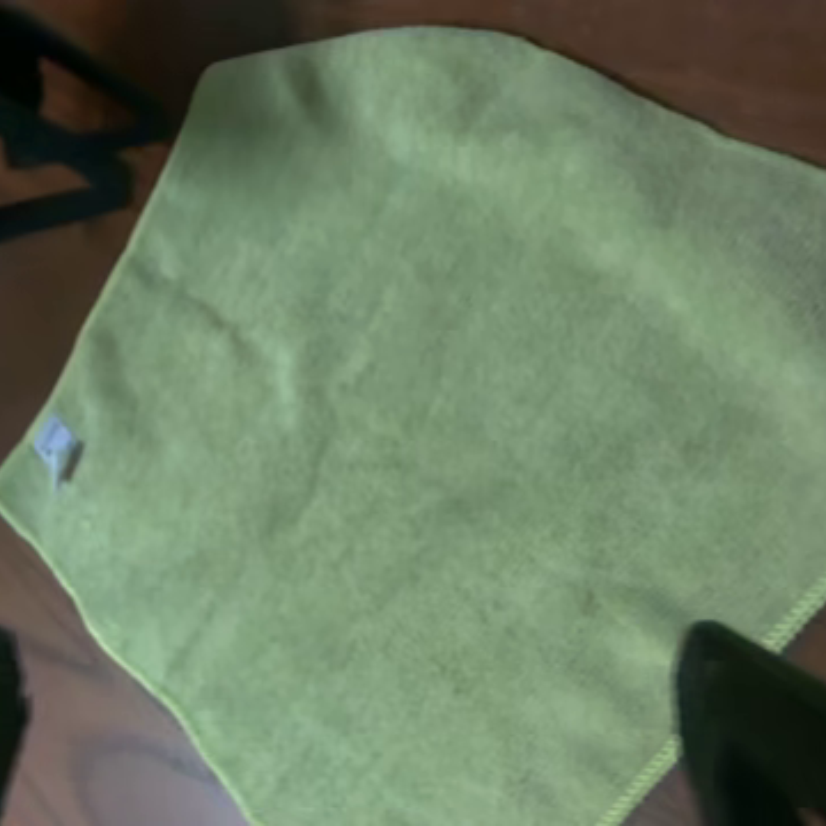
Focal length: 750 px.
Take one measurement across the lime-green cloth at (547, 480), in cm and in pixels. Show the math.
True size ≈ 30.8 cm
Edge pixels: (124, 257), (805, 617)
Size in the image = √((805 - 124)² + (617 - 257)²) = 770 px
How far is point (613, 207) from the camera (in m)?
0.249
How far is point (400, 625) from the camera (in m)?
0.271
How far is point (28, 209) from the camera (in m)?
0.246
